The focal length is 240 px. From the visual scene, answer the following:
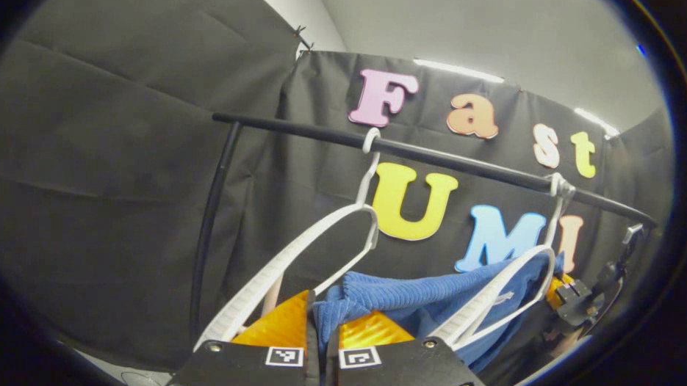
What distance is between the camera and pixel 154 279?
22.17 inches

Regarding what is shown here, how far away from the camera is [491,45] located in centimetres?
163.2

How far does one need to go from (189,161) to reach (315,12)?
84.62 inches

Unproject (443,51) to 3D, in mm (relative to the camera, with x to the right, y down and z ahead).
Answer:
(1252, -1842, 2109)

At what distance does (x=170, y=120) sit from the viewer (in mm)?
555

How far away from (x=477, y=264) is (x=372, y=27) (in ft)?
9.265

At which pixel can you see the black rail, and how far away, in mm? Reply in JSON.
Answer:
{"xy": [439, 158], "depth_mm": 216}

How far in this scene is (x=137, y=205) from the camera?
0.501 m

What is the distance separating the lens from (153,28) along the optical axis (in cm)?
35.4

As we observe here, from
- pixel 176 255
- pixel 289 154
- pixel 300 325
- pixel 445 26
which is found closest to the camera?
pixel 300 325

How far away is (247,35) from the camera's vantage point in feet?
2.395

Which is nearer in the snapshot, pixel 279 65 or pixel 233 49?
pixel 233 49

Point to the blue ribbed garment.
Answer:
(408, 293)

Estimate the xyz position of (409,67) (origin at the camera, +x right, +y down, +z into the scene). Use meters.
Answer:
(0.336, -0.666, 0.945)

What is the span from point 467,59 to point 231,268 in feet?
10.380

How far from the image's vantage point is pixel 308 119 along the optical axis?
970 millimetres

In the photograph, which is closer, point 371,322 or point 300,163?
point 371,322

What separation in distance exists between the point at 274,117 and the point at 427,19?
2154mm

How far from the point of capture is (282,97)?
984mm
